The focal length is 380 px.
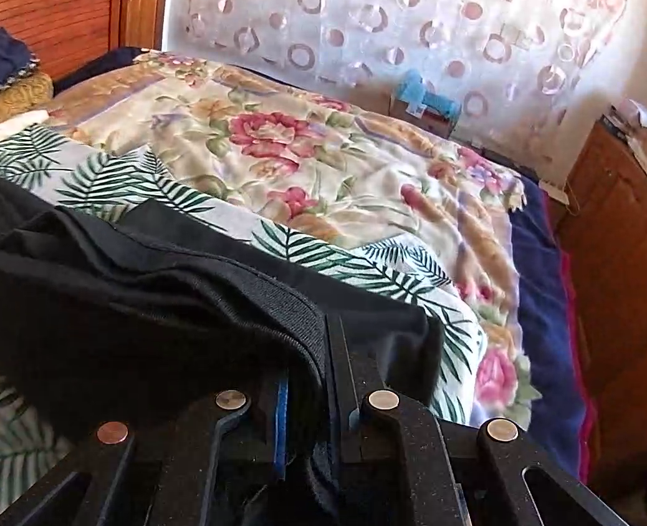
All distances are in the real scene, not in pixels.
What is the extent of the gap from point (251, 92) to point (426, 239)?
749mm

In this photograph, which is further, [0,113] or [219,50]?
[219,50]

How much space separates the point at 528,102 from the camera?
5.289 ft

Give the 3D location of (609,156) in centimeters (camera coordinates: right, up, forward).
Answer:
(134.1, 45.6, 139.4)

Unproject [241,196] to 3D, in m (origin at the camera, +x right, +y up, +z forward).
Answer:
(-0.155, 0.124, 0.717)

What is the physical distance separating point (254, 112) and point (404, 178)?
46.8cm

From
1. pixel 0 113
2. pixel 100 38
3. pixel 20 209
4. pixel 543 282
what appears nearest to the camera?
pixel 20 209

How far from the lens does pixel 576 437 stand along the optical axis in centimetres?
50.0

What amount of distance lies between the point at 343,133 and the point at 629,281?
115.7 cm

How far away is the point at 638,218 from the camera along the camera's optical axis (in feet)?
3.669

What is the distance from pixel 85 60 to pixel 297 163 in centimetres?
78.6

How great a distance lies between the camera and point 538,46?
4.678 feet

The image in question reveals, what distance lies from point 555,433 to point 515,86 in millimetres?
1662

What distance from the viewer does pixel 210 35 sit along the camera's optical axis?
5.963 feet

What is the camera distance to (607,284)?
48.21 inches

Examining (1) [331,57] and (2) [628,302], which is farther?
(1) [331,57]

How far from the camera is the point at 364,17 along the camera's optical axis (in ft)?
5.228

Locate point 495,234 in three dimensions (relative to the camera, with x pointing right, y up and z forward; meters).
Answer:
(0.411, 0.062, 0.860)

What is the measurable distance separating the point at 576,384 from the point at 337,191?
0.629m

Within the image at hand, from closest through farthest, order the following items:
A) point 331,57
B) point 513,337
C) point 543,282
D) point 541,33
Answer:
point 513,337 → point 543,282 → point 541,33 → point 331,57

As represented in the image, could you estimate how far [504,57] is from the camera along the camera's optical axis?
1.519 meters

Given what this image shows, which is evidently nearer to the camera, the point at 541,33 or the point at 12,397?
the point at 12,397

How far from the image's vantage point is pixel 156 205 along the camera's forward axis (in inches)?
11.07
